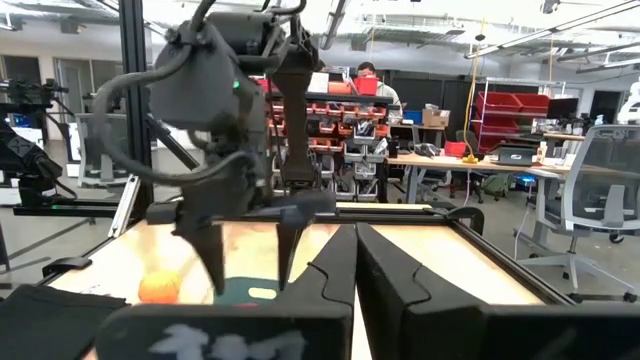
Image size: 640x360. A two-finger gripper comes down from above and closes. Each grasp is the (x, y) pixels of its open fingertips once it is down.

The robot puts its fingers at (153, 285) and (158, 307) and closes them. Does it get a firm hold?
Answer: Yes

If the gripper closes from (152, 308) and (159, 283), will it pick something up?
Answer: Yes

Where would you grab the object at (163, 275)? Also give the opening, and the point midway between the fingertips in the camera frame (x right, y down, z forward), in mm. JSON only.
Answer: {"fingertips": [[134, 297], [184, 292]], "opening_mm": 62, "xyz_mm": [-216, 152, 429]}

